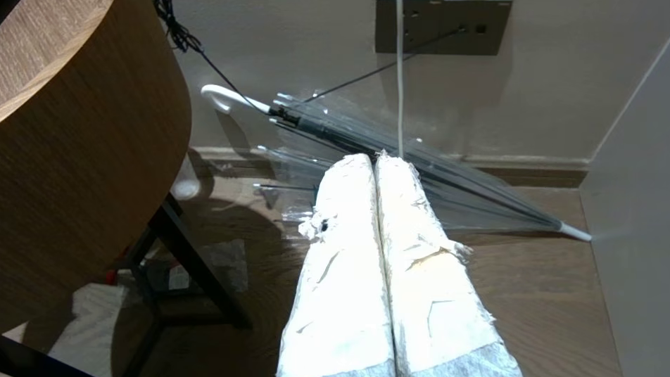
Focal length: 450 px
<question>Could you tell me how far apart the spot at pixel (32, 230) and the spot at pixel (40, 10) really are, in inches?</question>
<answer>Just about 6.0 in.</answer>
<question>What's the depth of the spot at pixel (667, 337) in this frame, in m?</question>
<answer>The depth is 0.593 m.</answer>
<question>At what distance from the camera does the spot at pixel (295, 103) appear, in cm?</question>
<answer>75.8 cm, roughly.</answer>
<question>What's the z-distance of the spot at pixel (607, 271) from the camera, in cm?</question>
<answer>About 76.3 cm.</answer>
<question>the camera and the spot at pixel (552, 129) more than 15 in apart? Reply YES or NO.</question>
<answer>YES</answer>
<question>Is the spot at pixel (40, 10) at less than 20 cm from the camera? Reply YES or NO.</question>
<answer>NO</answer>
